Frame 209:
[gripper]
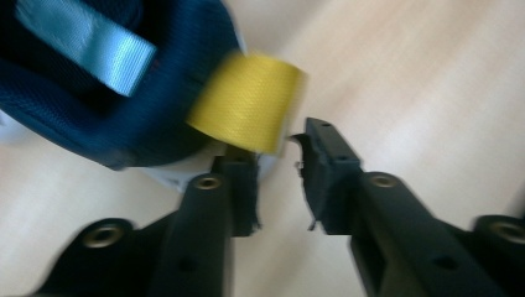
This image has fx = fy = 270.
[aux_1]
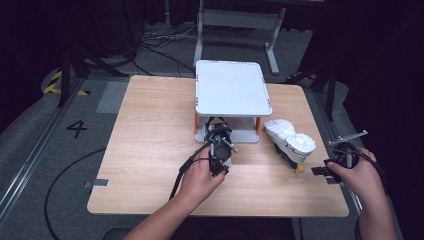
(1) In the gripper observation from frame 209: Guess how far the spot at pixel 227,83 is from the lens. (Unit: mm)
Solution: 111
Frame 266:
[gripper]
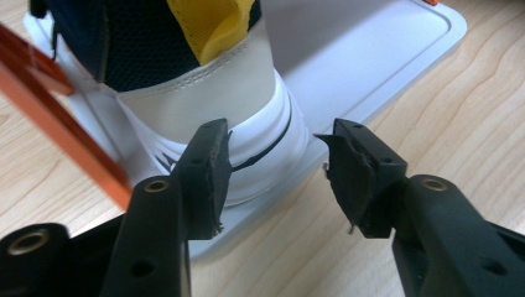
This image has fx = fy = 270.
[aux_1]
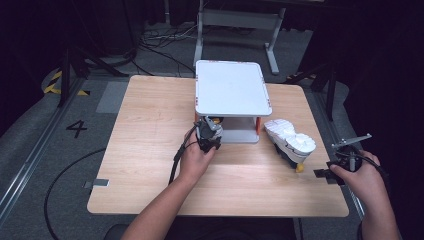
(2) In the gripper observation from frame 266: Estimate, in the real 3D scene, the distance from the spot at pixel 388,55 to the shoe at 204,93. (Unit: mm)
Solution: 141
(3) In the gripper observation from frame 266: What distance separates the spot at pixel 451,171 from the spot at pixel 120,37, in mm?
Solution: 168
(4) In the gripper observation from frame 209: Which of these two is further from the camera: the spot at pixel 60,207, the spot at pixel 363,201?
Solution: spot at pixel 60,207
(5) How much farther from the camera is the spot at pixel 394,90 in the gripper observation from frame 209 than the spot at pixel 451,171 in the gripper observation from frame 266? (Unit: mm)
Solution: 22
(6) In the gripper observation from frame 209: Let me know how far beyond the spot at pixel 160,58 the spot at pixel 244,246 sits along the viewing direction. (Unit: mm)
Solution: 50
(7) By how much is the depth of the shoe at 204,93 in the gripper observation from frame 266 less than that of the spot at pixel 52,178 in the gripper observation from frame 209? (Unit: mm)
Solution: 52
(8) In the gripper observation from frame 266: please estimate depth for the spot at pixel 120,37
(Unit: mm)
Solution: 87
